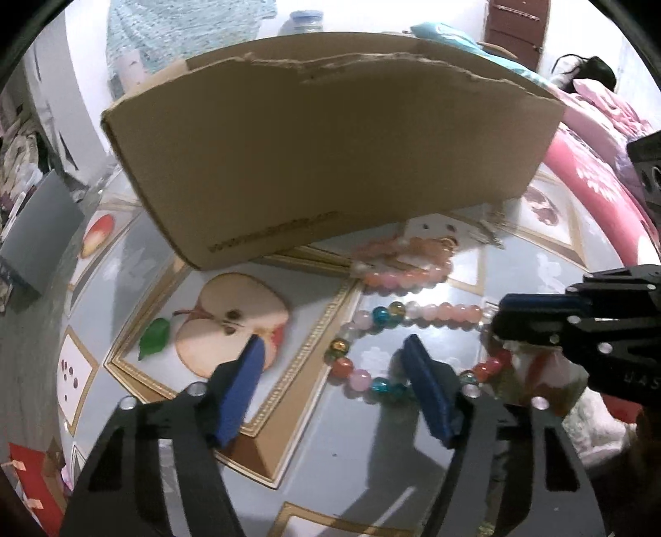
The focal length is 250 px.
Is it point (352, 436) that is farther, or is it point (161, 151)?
point (352, 436)

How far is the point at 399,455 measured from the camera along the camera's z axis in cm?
10.1

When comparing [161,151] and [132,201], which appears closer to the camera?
[161,151]

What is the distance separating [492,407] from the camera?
0.07 meters

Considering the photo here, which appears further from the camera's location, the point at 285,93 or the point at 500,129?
the point at 500,129

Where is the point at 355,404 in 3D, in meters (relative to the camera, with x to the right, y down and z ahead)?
(0.012, 0.062, 0.116)

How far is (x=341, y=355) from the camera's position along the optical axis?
0.13 m

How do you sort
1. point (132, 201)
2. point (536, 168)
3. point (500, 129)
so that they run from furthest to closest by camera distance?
point (132, 201)
point (536, 168)
point (500, 129)

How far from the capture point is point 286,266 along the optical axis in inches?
6.27

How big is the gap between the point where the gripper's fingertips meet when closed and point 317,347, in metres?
0.007

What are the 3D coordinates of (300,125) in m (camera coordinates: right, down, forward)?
(-0.012, -0.063, 0.092)

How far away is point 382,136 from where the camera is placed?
108mm

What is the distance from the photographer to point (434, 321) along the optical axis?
0.14 meters

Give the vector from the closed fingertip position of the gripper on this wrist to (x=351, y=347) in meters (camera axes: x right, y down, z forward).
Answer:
(0.011, 0.001, 0.002)

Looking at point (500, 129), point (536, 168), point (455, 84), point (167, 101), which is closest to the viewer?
point (167, 101)

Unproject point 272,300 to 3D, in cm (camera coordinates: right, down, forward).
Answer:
(-3.4, 1.3, 14.7)

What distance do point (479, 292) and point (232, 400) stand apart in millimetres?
153

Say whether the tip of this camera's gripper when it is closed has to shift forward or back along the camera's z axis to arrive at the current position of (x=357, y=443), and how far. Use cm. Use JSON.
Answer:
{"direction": "back", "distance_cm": 2.5}

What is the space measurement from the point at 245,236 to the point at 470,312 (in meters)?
0.14

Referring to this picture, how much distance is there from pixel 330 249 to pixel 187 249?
0.09 m

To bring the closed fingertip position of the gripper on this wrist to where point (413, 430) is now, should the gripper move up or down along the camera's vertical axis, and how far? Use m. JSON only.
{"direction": "down", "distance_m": 0.041}

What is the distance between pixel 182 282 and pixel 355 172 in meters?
0.13

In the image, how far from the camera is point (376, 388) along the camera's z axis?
11.7 centimetres

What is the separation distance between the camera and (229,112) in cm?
7.7

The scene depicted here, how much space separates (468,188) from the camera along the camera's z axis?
0.531 ft

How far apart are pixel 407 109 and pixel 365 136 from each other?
0.99 inches

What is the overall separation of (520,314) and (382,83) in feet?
0.44
